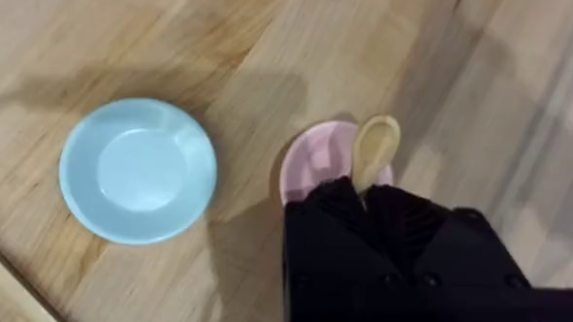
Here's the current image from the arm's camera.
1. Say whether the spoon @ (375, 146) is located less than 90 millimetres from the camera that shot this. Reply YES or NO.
NO.
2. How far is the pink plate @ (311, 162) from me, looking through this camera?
22.0 centimetres.
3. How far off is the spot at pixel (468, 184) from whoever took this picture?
27.4 centimetres.
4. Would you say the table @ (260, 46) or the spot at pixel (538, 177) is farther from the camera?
The spot at pixel (538, 177).
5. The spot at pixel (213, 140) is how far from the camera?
21.1 centimetres.
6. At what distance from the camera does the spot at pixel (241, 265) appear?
21.4 centimetres.
